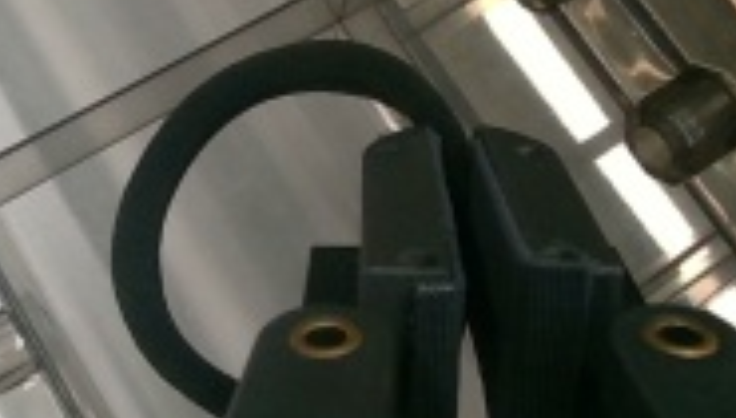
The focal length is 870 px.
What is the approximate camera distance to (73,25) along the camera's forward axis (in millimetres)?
176

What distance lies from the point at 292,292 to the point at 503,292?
0.306ft

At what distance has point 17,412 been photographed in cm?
15.5

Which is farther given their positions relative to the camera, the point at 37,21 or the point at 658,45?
the point at 37,21

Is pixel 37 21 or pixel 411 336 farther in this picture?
pixel 37 21

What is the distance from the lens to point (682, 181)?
100mm

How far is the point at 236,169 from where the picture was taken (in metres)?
0.17

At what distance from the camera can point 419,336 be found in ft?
0.25

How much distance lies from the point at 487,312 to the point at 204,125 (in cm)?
4.4

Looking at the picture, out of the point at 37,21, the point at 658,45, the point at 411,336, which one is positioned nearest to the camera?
the point at 411,336

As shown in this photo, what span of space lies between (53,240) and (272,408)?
11.3 centimetres

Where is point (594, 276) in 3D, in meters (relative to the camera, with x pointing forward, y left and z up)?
(0.076, -0.020, -0.006)

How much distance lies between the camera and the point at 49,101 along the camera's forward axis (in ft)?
0.56

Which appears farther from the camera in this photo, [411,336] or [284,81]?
[284,81]

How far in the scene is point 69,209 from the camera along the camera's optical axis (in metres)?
0.17

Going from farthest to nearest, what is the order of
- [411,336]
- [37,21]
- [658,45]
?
[37,21]
[658,45]
[411,336]

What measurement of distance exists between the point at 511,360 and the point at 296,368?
21 millimetres

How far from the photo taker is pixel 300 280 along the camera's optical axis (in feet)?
0.56

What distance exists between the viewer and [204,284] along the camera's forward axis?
0.17 meters

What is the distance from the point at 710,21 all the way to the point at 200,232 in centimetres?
10.7

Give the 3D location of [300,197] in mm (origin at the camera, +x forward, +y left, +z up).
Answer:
(176, 14, 3)

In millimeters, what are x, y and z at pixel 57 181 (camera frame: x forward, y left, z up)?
(167, 60, 6)

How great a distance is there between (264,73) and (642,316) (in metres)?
0.06
